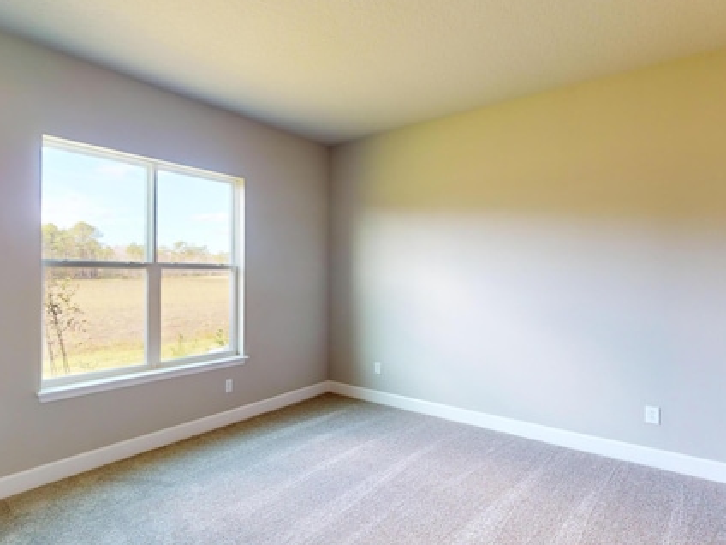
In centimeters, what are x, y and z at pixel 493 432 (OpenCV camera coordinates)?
(106, 134, 413)

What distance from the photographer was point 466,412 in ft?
14.2

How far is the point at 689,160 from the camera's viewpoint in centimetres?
350

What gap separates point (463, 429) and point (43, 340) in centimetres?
335

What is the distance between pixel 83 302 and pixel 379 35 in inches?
103

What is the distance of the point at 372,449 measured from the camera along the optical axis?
141 inches

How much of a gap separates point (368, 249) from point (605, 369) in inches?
90.9

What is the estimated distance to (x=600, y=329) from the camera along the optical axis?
3.78 meters

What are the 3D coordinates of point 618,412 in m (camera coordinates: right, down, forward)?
(1.81, 1.01, 3.70)

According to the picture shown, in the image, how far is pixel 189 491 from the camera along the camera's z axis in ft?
8.92

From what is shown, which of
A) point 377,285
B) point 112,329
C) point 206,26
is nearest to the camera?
point 206,26

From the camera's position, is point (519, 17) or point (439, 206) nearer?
point (519, 17)

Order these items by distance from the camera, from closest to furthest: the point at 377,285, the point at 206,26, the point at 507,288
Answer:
the point at 206,26 < the point at 507,288 < the point at 377,285

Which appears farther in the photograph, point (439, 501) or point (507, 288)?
point (507, 288)

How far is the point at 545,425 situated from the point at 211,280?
3.00m

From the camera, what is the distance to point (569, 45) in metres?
3.17

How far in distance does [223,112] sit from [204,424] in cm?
269

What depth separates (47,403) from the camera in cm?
270

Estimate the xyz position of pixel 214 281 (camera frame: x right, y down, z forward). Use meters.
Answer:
(-1.34, 0.08, 4.00)

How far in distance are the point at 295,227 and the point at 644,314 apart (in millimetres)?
2992

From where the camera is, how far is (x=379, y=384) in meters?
4.88

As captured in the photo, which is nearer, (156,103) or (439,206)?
(156,103)

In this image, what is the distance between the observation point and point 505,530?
2582mm
